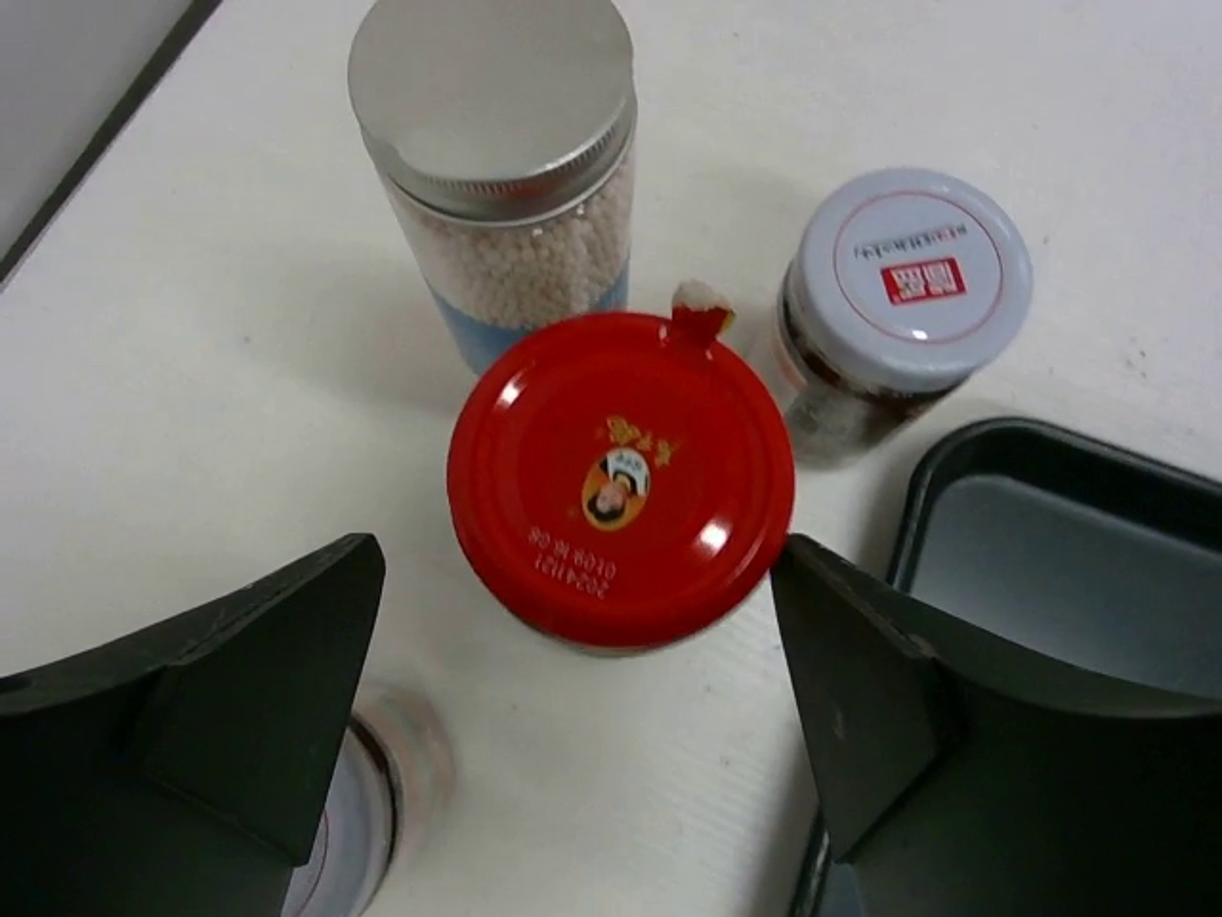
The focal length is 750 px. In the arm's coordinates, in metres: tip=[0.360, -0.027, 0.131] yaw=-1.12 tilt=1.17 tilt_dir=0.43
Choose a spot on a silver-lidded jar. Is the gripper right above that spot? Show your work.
Silver-lidded jar: at (493, 115)
Where the gripper would land: (573, 552)
Gap right in the image ≈ -0.015 m
Gap up in the image ≈ 0.077 m
Image right, in the arm's axes = (cos(yaw), sin(yaw)) = (cos(-1.12), sin(-1.12)) = (0.436, -0.900)
Image up, in the arm's axes = (-sin(yaw), cos(yaw)) = (0.900, 0.436)
Move = gap right · image right + gap up · image up = -0.015 · (0.436, -0.900) + 0.077 · (0.900, 0.436) = (0.063, 0.047) m
Goal = tip + move = (0.360, -0.027) + (0.063, 0.047) = (0.423, 0.020) m
Distance to move = √(0.063² + 0.047²) = 0.079 m
Lined up (within 0.02 m)? 0.079 ≥ 0.02, so no
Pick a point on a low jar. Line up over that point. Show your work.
Low jar: at (392, 784)
Where the gripper would land: (573, 552)
Gap right in the image ≈ -0.045 m
Gap up in the image ≈ -0.049 m
Image right, in the arm's axes = (cos(yaw), sin(yaw)) = (cos(-1.12), sin(-1.12)) = (0.436, -0.900)
Image up, in the arm's axes = (-sin(yaw), cos(yaw)) = (0.900, 0.436)
Move = gap right · image right + gap up · image up = -0.045 · (0.436, -0.900) + (-0.049) · (0.900, 0.436) = (-0.064, 0.019) m
Goal = tip + move = (0.360, -0.027) + (-0.064, 0.019) = (0.296, -0.008) m
Distance to move = √((-0.064)² + 0.019²) = 0.067 m
Already lined up (within 0.02 m)? 0.067 ≥ 0.02, so no
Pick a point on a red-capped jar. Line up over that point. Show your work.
Red-capped jar: at (621, 478)
Where the gripper would land: (573, 552)
Gap right in the image ≈ 0.009 m
Gap up in the image ≈ 0.010 m
Image right, in the arm's axes = (cos(yaw), sin(yaw)) = (cos(-1.12), sin(-1.12)) = (0.436, -0.900)
Image up, in the arm's axes = (-sin(yaw), cos(yaw)) = (0.900, 0.436)
Move = gap right · image right + gap up · image up = 0.009 · (0.436, -0.900) + 0.010 · (0.900, 0.436) = (0.013, -0.004) m
Goal = tip + move = (0.360, -0.027) + (0.013, -0.004) = (0.373, -0.031) m
Distance to move = √(0.013² + (-0.004)²) = 0.014 m
Already lined up (within 0.02 m)? 0.014 < 0.02, so yes
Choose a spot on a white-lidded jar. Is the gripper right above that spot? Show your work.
White-lidded jar: at (913, 277)
Where the gripper would land: (573, 552)
Gap right in the image ≈ 0.088 m
Gap up in the image ≈ 0.075 m
Image right, in the arm's axes = (cos(yaw), sin(yaw)) = (cos(-1.12), sin(-1.12)) = (0.436, -0.900)
Image up, in the arm's axes = (-sin(yaw), cos(yaw)) = (0.900, 0.436)
Move = gap right · image right + gap up · image up = 0.088 · (0.436, -0.900) + 0.075 · (0.900, 0.436) = (0.106, -0.046) m
Goal = tip + move = (0.360, -0.027) + (0.106, -0.046) = (0.466, -0.073) m
Distance to move = √(0.106² + (-0.046)²) = 0.116 m
Lined up (within 0.02 m)? 0.116 ≥ 0.02, so no
